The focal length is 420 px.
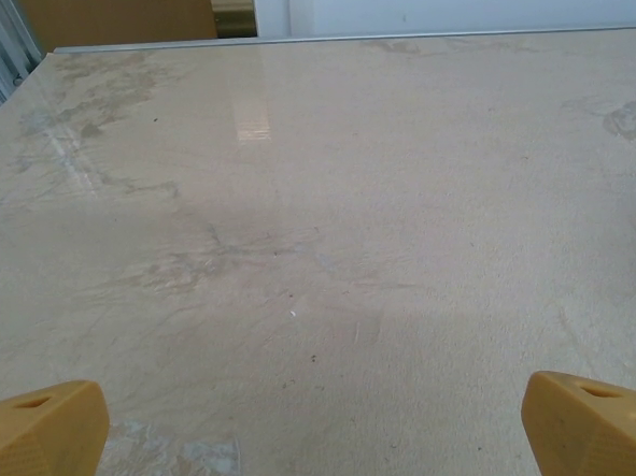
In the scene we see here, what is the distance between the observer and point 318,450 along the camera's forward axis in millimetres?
156

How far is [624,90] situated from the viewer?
0.312 metres

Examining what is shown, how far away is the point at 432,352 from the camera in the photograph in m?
0.180

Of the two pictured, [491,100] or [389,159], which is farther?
[491,100]

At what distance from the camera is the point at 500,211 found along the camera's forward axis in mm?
235

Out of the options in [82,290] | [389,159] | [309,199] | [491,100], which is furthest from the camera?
[491,100]

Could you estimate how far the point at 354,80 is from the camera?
1.103ft

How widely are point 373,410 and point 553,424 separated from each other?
0.090 m

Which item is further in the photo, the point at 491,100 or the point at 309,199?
the point at 491,100

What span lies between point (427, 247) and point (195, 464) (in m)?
0.145

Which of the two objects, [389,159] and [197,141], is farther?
[197,141]

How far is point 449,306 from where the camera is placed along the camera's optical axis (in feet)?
0.641

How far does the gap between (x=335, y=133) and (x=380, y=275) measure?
12.2 centimetres

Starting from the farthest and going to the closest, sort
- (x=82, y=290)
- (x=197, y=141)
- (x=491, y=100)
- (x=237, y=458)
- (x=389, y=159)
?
1. (x=491, y=100)
2. (x=197, y=141)
3. (x=389, y=159)
4. (x=82, y=290)
5. (x=237, y=458)

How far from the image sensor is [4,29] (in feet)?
1.256

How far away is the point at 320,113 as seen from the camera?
1.003 ft

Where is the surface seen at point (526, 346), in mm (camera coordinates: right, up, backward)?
(90, -47, -181)

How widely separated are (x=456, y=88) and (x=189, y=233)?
22.9 cm

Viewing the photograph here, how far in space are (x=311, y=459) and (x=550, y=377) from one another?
0.328ft

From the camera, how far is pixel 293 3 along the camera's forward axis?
44.8 centimetres

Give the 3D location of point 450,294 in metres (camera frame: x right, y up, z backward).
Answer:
(0.063, -0.027, -0.200)

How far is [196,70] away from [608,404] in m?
0.368

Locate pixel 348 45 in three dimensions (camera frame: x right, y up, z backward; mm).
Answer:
(27, 173, -378)
